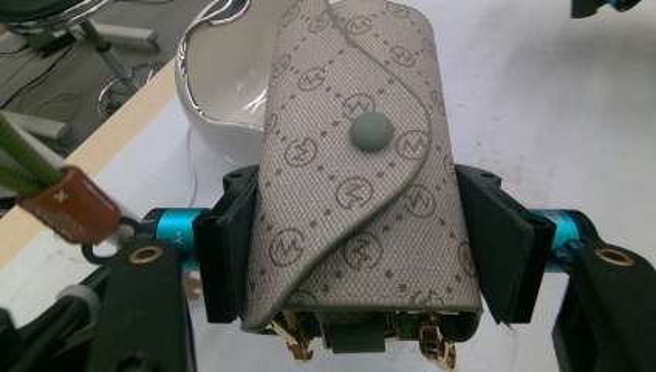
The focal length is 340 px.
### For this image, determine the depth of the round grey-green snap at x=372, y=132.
77 mm

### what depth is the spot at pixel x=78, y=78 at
1449 mm

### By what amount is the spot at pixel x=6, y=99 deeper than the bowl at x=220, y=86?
1164 mm

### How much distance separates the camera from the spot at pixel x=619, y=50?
321 mm

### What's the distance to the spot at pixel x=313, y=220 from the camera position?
75 mm

